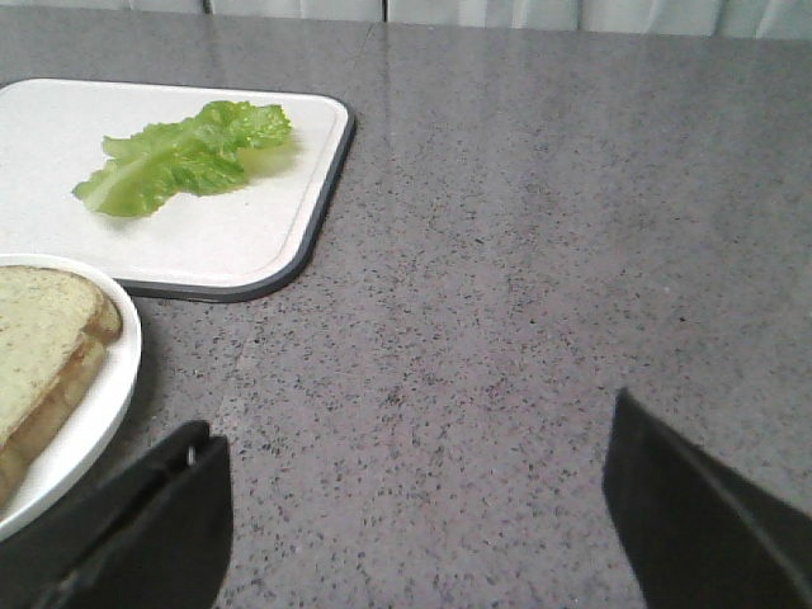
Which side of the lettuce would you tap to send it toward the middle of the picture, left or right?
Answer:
left
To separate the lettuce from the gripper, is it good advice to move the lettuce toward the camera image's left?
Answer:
yes
